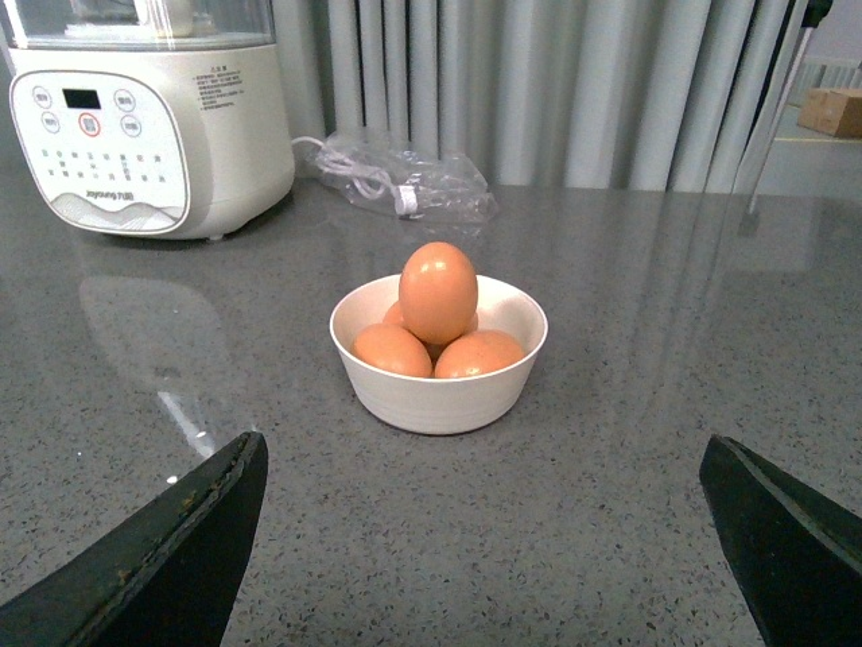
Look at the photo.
**In the camera view, which horizontal direction from the gripper is the white bowl at 423,405 in?**
Left

**Given the egg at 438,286, is the white bowl at 423,405 down or up from it in the picture?**
Down

